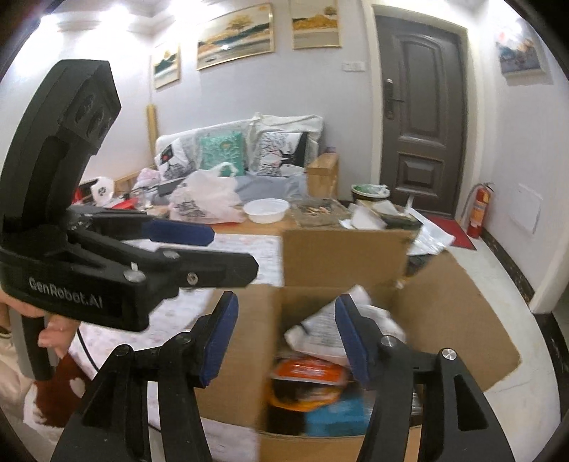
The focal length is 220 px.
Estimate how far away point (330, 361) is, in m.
0.18
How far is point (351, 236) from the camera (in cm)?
19.5
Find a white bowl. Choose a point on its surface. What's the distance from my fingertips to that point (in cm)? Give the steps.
Where the fingertips would meet: at (285, 302), depth: about 12.9 cm
White bowl: at (263, 210), depth: about 67.4 cm
Ahead = object depth - fingertip depth = 67.4 - 12.9 = 54.5 cm
Right of the fingertips: about -6.3 cm
Down from the fingertips: about -13.4 cm
Distance = sqrt(ahead^2 + right^2 + down^2) = sqrt(54.5^2 + (-6.3)^2 + (-13.4)^2) = 56.5 cm
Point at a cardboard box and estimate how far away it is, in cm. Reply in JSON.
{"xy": [439, 307], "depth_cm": 15.4}
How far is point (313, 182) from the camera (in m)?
1.12
